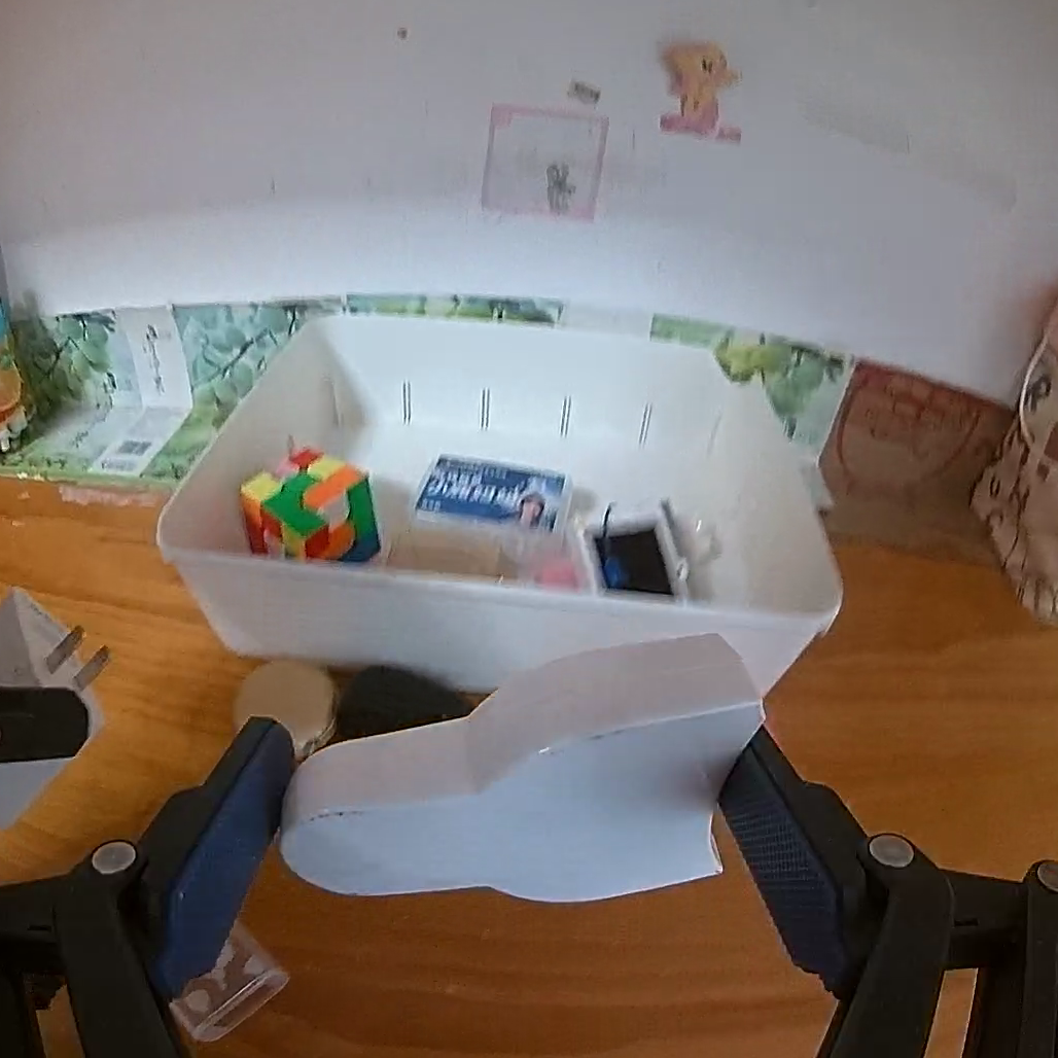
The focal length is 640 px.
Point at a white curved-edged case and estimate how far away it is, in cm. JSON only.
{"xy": [527, 794], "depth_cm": 9.6}
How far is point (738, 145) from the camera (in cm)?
31.7
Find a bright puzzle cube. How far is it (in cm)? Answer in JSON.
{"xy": [313, 518], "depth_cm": 31.9}
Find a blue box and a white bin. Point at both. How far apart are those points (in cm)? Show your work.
Blue box: pixel (493, 490), depth ≈ 37.3 cm
White bin: pixel (496, 639), depth ≈ 27.7 cm
Gap in the image plane ≈ 7.5 cm
Depth gap = 37.3 - 27.7 = 9.6 cm
Straight-line distance = √(gap in the image plane² + depth gap²) = √(7.5² + 9.6²) = 12.2 cm
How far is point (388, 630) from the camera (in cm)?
28.1
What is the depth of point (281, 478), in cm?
33.6
